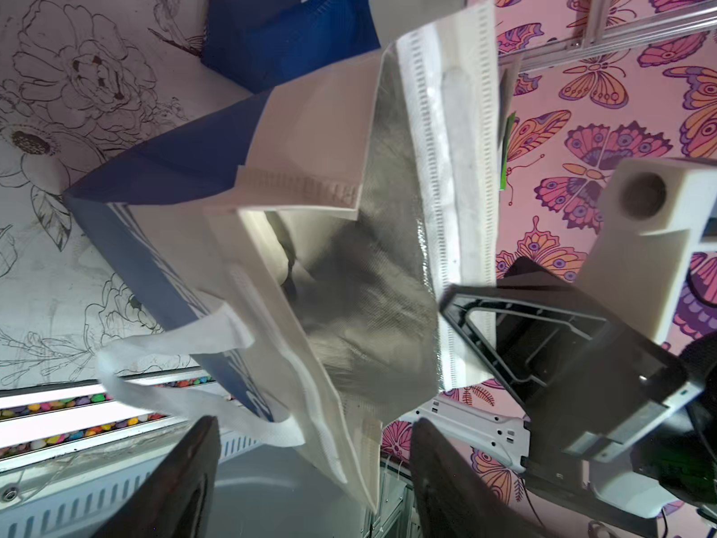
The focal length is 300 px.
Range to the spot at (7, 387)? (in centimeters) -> about 20.7 centimeters
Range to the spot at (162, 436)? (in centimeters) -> about 32.3 centimeters
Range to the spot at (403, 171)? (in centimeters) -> about 14.2 centimeters
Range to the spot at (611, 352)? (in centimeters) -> about 17.4 centimeters
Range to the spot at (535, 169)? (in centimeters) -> about 78.8 centimeters
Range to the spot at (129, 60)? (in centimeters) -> about 26.2 centimeters
